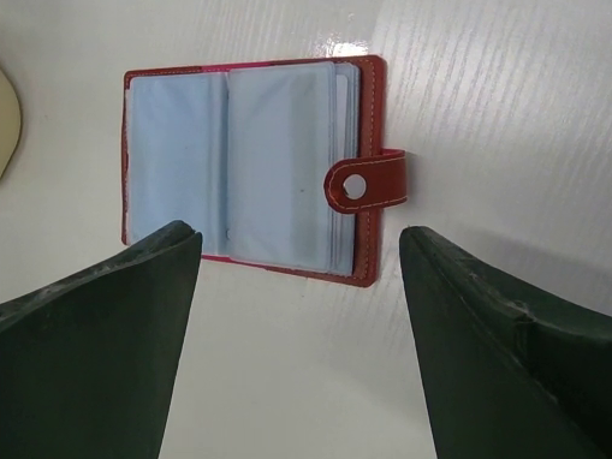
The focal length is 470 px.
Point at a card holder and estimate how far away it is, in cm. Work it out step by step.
Pixel: (235, 147)
Opposite edges: (263, 63), (263, 266)
Size in pixels = 266 - 63 = 203 px
Real size ≈ 10.0 cm
Depth = focal length · real size / size in pixels = 470 · 10.0 / 203 = 23.2 cm
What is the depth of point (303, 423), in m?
0.236
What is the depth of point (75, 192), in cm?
30.9
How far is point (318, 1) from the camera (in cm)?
22.3
